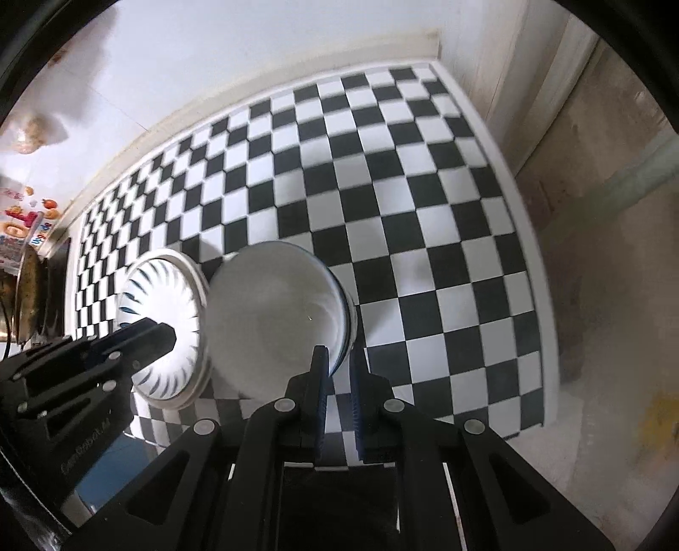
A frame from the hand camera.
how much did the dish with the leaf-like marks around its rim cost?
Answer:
can't tell what it cost just from the photo.
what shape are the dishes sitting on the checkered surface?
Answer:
round
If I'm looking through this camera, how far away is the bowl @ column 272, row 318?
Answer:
6.8 in
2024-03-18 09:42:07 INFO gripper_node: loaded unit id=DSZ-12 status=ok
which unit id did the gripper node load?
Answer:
the gripper node loaded unit id DSZ-12.
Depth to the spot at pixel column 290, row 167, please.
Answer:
11.8 in
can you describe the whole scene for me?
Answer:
it's a view from above of a black and white checkered surface with some round dishes on it, next to a pale wall. black gripper parts reach in from the bottom and left, and there's some colorful packaging or print at the far left edge.
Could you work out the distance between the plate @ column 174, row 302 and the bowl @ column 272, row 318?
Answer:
7.7 in
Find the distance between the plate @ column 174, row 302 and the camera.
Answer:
11.1 in
